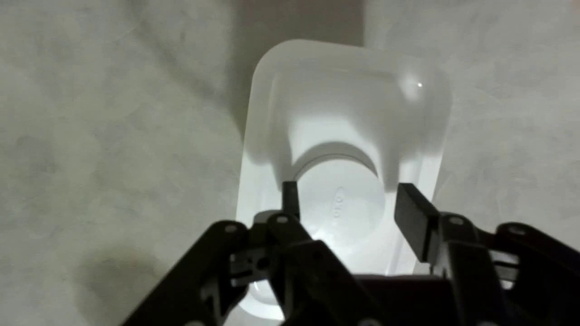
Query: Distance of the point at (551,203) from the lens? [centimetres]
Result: 36.0cm
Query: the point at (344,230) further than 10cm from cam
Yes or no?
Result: Yes
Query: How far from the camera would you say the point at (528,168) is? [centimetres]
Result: 35.0cm
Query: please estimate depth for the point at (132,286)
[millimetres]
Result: 380mm
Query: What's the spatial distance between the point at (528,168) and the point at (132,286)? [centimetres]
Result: 45.3cm
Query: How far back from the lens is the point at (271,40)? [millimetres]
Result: 318mm
